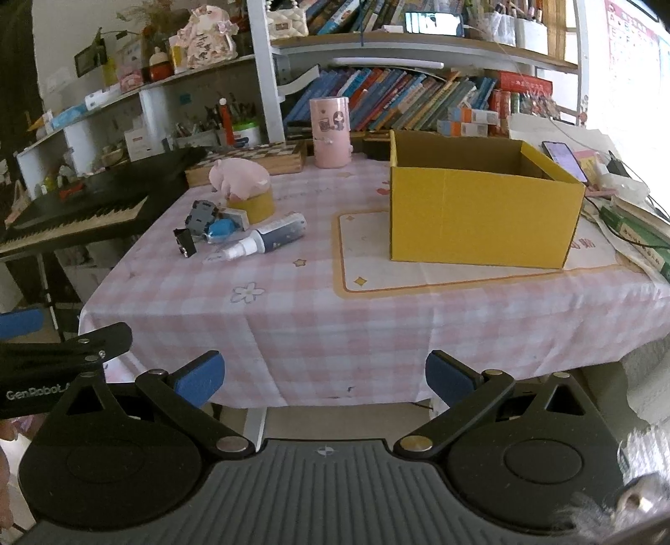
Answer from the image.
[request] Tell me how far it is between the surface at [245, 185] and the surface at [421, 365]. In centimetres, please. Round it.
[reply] 36cm
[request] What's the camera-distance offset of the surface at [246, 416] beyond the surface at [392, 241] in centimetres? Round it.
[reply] 65cm
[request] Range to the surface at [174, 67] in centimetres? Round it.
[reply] 68cm
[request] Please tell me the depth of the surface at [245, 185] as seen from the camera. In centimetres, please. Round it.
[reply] 45cm
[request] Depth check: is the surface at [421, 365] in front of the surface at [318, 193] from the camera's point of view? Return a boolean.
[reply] True
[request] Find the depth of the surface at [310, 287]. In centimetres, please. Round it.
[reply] 35cm
